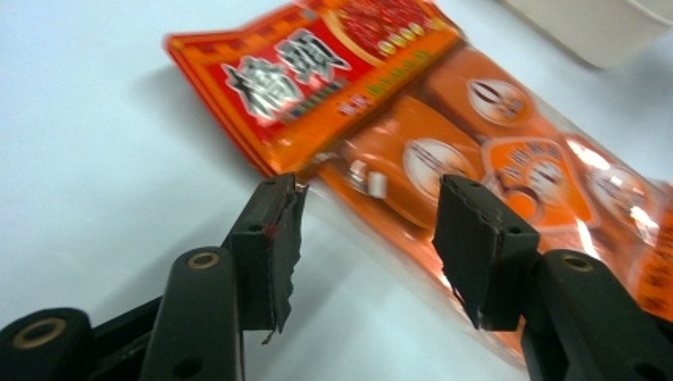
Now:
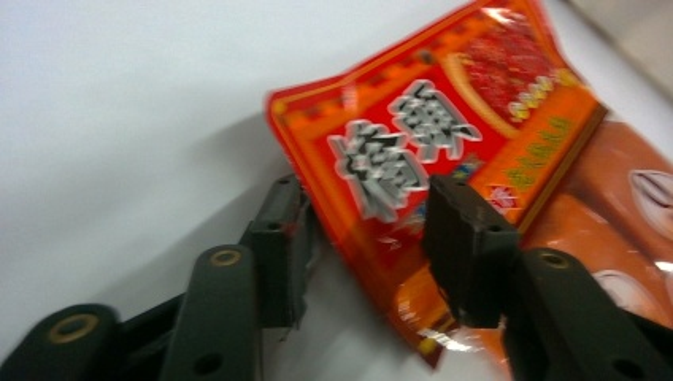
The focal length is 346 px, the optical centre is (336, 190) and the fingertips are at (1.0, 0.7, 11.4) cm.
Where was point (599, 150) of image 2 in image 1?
[446, 68]
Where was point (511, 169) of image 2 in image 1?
[373, 85]
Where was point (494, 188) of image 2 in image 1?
[355, 97]
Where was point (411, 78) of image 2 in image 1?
[295, 28]
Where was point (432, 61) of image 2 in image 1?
[314, 16]
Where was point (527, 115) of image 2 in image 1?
[394, 50]
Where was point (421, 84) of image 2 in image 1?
[302, 32]
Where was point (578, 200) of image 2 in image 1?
[421, 101]
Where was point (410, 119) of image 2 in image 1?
[292, 56]
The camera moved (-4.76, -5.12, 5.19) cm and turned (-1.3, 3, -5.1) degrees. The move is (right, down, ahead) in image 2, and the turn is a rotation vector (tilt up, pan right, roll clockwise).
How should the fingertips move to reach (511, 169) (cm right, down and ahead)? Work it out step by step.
In image 1: (373, 85)
Lens distortion: small
Without the rotation = (373, 85) rotated by (1.3, -3, 5.1) degrees = (365, 80)
Parallax in x = 365 - 511 = -146 px
Pixels from centre = 365 - 336 = 29 px
Depth = (focal length * move right - pixels from centre * move ahead) / parallax = (346 * (-4.76) - 29 * 5.19) / (-146) = (-1646.96 - 150.51) / (-146) = -1797.47 / (-146) = 12.3 cm
Right of the camera = (x - centre x) * depth / focal length = (511 - 336) * 12.3 / 346 = 6.2 cm
Down from the camera = (y - centre y) * depth / focal length = (169 - 190) * 12.3 / 346 = -0.7 cm
Offset = (right, down, depth) - fingertips = (6.2, -0.7, 12.3) - (1.0, 0.7, 11.4) = (5.2, -1.4, 0.9) cm
Would the fingertips close on that exact spot? no
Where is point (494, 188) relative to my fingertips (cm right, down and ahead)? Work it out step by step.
In image 1: (355, 97)
Lens distortion: small
Without the rotation = (355, 97) rotated by (1.3, -3, 5.1) degrees = (346, 90)
Parallax in x = 346 - 494 = -148 px
Pixels from centre = 346 - 336 = 10 px
Depth = (focal length * move right - pixels from centre * move ahead) / parallax = (346 * (-4.76) - 10 * 5.19) / (-148) = (-1646.96 - 51.9) / (-148) = -1698.86 / (-148) = 11.5 cm
Right of the camera = (x - centre x) * depth / focal length = (494 - 336) * 11.5 / 346 = 5.3 cm
Down from the camera = (y - centre y) * depth / focal length = (188 - 190) * 11.5 / 346 = -0.1 cm
Offset = (right, down, depth) - fingertips = (5.3, -0.1, 11.5) - (1.0, 0.7, 11.4) = (4.3, -0.8, 0.1) cm
Would the fingertips close on that exact spot? maybe
